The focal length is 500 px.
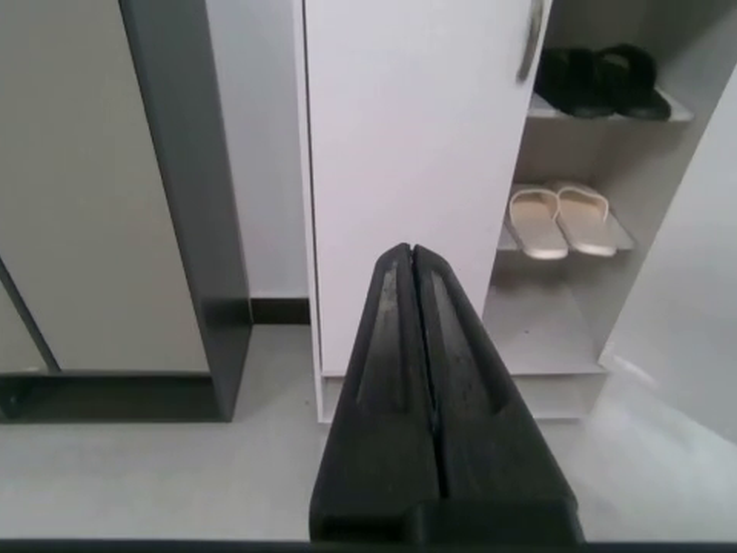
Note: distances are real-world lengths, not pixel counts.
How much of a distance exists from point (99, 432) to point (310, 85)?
2.411ft

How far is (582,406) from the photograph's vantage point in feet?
3.009

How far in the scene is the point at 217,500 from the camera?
816 mm

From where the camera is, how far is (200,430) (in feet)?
2.979

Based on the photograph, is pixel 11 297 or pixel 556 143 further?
pixel 556 143

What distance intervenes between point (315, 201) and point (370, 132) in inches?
4.28

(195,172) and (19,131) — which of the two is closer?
(19,131)

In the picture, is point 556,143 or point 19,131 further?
point 556,143

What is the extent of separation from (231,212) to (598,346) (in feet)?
2.198

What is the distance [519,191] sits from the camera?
0.811 metres

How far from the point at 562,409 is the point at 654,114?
53.7cm

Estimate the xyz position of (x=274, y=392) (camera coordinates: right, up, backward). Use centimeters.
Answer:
(-18.3, -22.2, -97.3)

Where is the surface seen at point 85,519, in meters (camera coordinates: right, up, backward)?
(-0.441, -0.378, -0.782)

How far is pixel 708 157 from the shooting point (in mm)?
600

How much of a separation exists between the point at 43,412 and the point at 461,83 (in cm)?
88.6

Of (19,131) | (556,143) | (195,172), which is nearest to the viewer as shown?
(19,131)

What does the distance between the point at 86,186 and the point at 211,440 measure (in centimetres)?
49.3

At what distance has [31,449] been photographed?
87.2 cm

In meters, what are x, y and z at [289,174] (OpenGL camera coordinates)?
(-0.141, 0.178, -0.897)

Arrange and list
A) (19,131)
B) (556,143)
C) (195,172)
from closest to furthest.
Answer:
(19,131)
(195,172)
(556,143)

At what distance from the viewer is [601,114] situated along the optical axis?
60.6 centimetres

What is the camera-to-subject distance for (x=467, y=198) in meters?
0.632

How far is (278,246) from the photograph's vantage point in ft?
3.256
